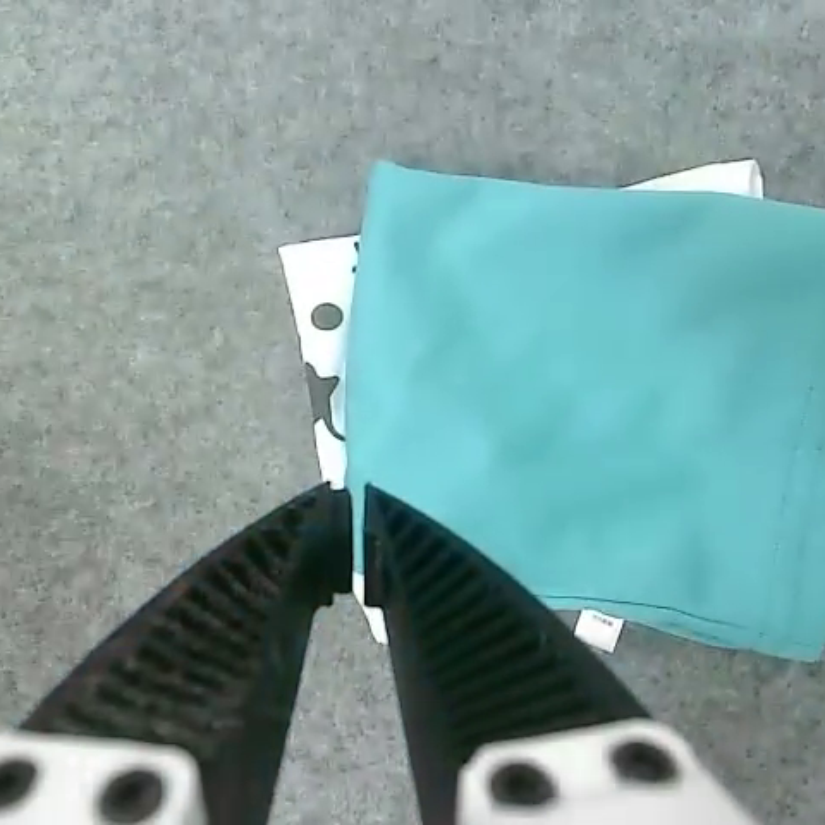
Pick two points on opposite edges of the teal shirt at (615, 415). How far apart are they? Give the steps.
True size ≈ 13.1 cm
Endpoints: (588, 606), (647, 192)
Size in the image = sqrt((647 - 588)^2 + (606 - 192)^2) = 418 px
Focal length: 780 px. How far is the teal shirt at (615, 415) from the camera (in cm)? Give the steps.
Distance = focal length * true size / size in the image = 780 * 13.1 / 418 = 24.4 cm
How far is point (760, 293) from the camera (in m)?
0.24
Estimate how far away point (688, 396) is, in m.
0.25
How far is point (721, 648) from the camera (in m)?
0.29
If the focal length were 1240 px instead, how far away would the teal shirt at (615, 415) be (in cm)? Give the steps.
Distance = focal length * true size / size in the image = 1240 * 13.1 / 418 = 38.9 cm
